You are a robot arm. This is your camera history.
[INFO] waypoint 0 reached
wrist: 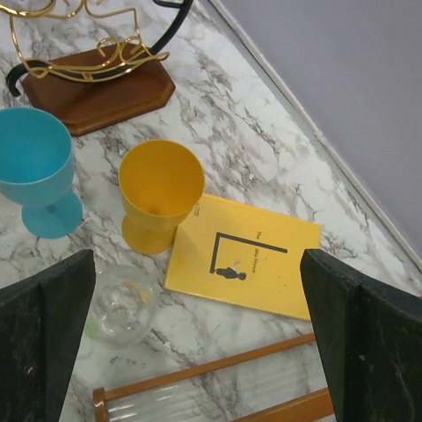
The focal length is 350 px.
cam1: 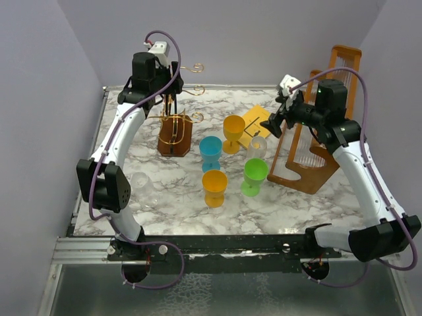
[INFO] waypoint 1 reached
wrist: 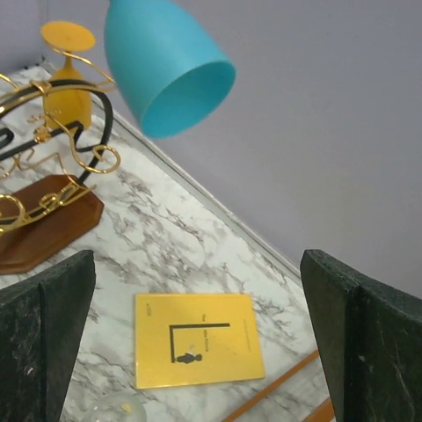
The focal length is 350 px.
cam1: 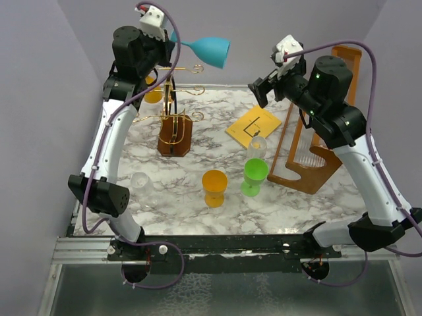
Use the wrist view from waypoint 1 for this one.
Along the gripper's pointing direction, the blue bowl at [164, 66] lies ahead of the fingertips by 135 mm.
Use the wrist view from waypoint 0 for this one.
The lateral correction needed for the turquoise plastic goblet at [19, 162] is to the left.
